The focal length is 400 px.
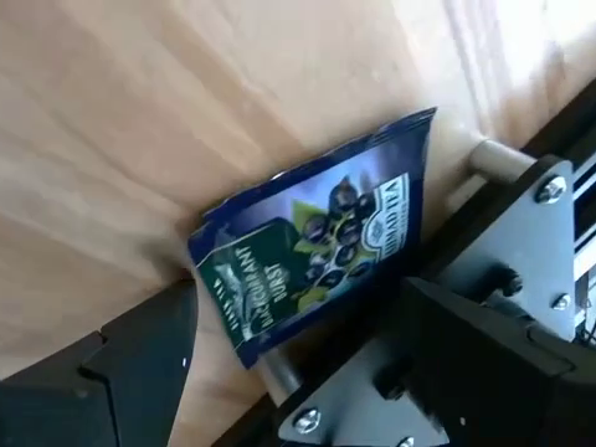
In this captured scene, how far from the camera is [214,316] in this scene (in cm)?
10.8

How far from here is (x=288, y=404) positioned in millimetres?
120

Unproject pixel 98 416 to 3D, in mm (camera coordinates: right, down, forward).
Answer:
(-28, 27, 53)

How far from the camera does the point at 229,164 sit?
0.085 metres

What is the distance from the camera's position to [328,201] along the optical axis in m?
0.096

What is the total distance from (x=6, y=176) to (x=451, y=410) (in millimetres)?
95

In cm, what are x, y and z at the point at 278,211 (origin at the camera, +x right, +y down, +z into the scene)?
(-0.5, -0.3, 9.1)

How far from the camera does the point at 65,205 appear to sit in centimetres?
7.0

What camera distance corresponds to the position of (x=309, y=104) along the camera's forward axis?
0.088 meters

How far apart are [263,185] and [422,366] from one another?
2.23 inches

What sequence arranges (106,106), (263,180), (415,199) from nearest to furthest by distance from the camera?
(106,106) < (263,180) < (415,199)

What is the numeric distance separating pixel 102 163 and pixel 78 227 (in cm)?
1.4

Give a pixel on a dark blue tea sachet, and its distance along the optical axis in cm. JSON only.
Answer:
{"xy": [317, 268], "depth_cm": 10.5}

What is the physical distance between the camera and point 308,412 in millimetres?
120

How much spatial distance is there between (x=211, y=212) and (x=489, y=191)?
95 millimetres

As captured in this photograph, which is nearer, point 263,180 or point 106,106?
point 106,106

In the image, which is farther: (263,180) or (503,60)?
(503,60)

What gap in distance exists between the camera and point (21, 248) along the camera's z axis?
0.229 ft
